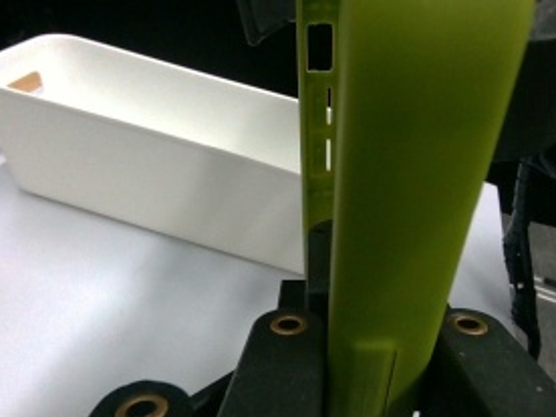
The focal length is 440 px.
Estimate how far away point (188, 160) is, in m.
0.279
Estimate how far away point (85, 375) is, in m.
0.246
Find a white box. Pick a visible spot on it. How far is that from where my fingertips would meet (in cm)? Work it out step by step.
Where the fingertips would meet: pixel (352, 267), depth ~ 11.2 cm
White box: pixel (154, 144), depth ~ 27.5 cm
Forward = object depth - fingertip depth = 27.5 - 11.2 = 16.3 cm
Right of the fingertips ~ -11.0 cm
Down from the fingertips ~ -6.8 cm
Straight-line distance = sqrt(forward**2 + right**2 + down**2) = sqrt(16.3**2 + (-11.0)**2 + (-6.8)**2) = 20.8 cm
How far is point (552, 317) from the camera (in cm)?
124.2
